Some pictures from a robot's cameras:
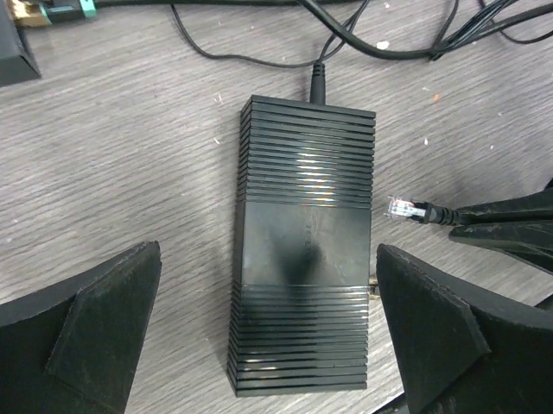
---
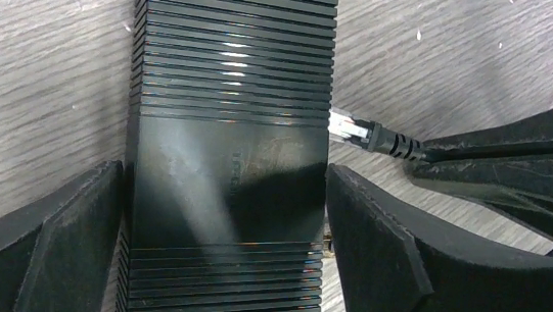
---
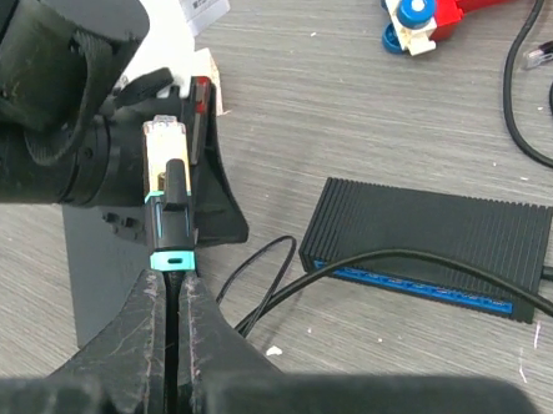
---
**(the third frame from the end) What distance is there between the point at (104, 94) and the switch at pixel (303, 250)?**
about 12.4 cm

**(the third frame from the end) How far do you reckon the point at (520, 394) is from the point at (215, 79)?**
about 18.2 cm

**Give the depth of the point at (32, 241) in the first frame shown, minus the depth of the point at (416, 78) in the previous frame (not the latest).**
-3.0 cm

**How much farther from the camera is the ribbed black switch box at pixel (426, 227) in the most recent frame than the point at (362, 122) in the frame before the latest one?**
19.4 cm

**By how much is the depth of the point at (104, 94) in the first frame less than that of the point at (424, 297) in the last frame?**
17.5 cm

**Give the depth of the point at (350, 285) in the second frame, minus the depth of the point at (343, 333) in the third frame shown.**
-23.9 cm

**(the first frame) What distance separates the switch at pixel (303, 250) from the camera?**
about 17.8 cm

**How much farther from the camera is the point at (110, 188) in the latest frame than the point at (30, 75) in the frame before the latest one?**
13.1 cm

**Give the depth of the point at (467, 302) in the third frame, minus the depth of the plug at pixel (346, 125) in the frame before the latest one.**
17.9 cm

